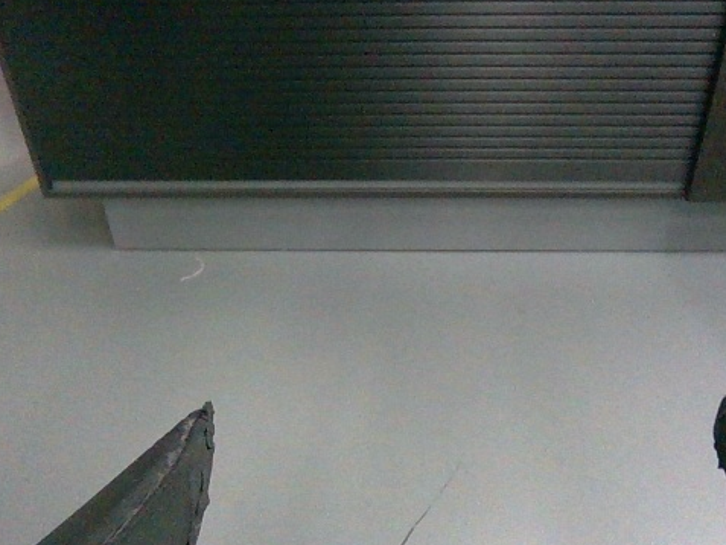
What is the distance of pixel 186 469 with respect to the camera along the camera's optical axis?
91mm

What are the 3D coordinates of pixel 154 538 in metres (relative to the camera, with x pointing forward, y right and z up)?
(0.083, -0.028, -0.036)

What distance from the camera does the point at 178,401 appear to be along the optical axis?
982mm

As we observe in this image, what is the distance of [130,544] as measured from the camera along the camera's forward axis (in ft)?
0.253

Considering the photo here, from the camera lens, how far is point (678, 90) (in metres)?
1.090

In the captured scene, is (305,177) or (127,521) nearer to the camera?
(127,521)

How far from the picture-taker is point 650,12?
103.8cm

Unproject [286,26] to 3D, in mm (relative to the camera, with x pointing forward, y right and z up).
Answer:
(1121, -136, 444)

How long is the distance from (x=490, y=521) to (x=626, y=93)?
802mm

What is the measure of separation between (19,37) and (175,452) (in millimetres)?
1355

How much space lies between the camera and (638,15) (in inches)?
41.07

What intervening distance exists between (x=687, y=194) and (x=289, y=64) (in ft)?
2.653

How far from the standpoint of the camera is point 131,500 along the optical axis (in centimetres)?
8.0

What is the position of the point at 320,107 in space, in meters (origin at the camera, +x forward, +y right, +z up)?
(1.181, -0.080, 0.316)

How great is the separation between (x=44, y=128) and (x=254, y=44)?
0.482 m

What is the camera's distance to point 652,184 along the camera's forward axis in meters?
1.174

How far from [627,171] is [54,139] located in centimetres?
115.3

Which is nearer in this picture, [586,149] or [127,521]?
[127,521]

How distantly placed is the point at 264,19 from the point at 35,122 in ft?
1.734

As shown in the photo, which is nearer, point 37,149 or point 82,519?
point 82,519

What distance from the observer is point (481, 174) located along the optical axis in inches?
47.48
